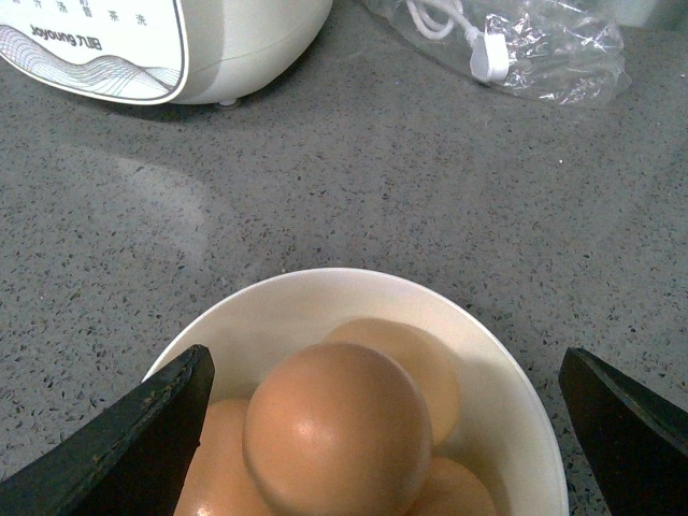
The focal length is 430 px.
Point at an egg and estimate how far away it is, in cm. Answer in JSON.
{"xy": [338, 432], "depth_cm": 8.0}
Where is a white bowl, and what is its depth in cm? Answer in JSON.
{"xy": [505, 440], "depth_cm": 12.6}
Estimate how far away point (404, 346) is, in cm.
13.2
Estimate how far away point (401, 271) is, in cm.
20.7
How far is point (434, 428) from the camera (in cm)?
12.4
